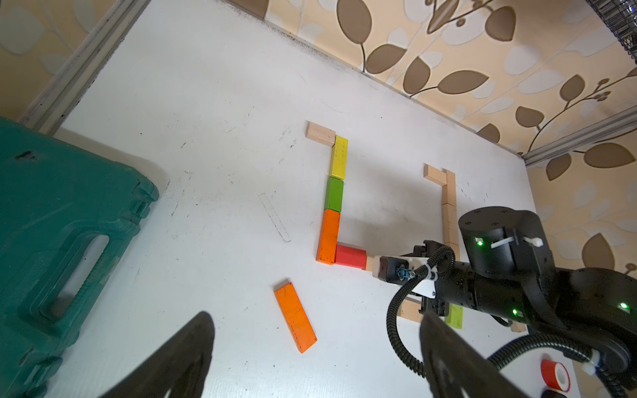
Work out how far left or right the orange block at (329, 236) is from the claw. (Unit: cm) Round it. Leave out the unit. Use signs: + is right.
Answer:
2
Determine the axial distance between the fingertips and the yellow block at (339, 156). (Unit: cm) Round it. Leave out the unit.
Answer:
37
For this frame, decide whether the end effector is aligned with the yellow block at (339, 156) to within 3 cm.
Answer:
no
How far forward must the end effector still travel before its fingertips draw even with the orange block at (329, 236) in cm? Round it. Leave out the unit.
Answer:
25
Does the end effector need a leftward or rightward shift to align with the green block at (333, 194)?
Answer:
right
Approach-axis distance from fingertips to the green block at (333, 194), please. (Unit: cm) Round it. Leave out the unit.
Answer:
31
How far off is the short pale block at (320, 134) from whoever took this picture in cm? Round it. Leave out the unit.
Answer:
45
